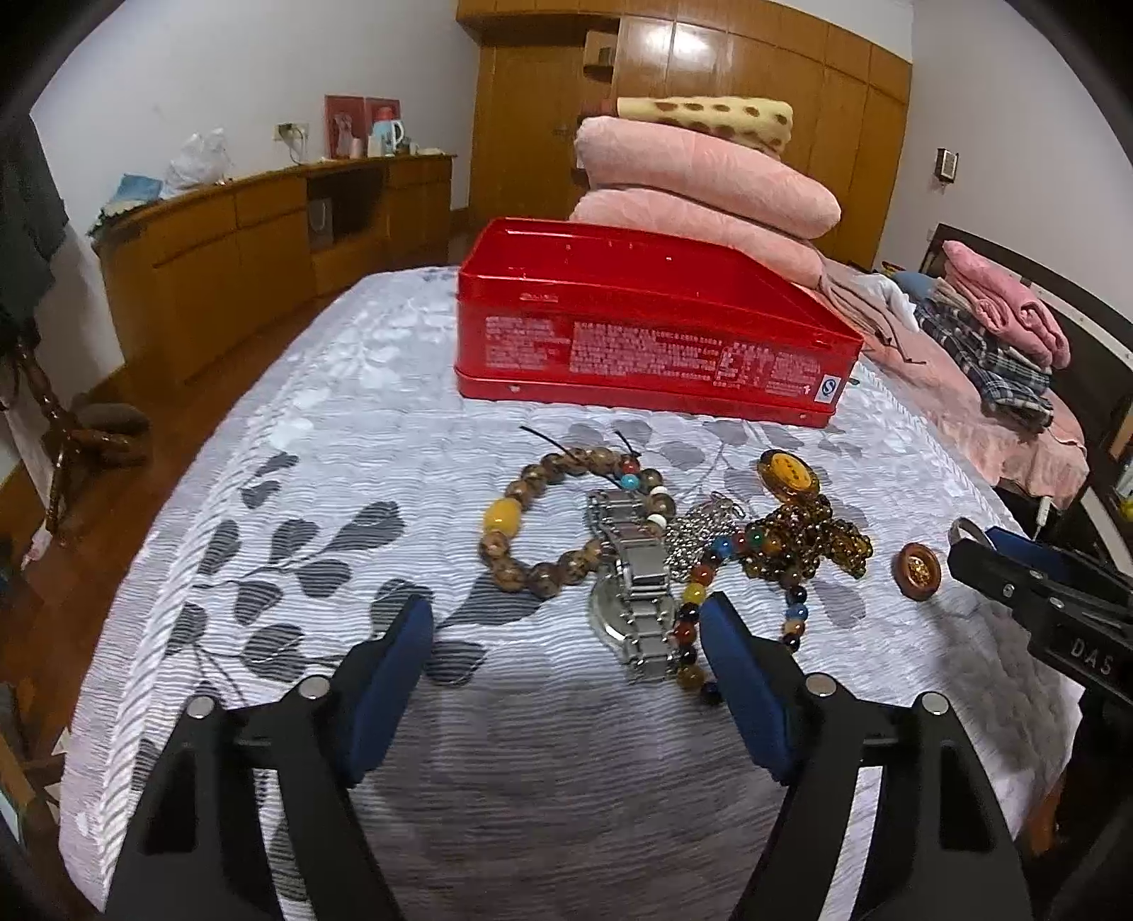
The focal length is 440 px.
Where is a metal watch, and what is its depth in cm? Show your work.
Location: (631, 612)
Edges: (595, 585), (669, 584)
Apparent span = √((669 - 595)² + (585 - 584)²) = 74 px
Physical span ≈ 2.4 cm
Distance = focal length × physical span / apparent span = 440 × 2.4 / 74 = 14.3 cm
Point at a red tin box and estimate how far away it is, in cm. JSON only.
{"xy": [564, 312], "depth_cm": 19.9}
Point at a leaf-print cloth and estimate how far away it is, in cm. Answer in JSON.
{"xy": [537, 785], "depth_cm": 9.5}
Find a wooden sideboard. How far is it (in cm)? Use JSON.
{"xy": [221, 266], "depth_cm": 97.7}
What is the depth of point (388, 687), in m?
0.079
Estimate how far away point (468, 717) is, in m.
0.108
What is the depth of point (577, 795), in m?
0.093
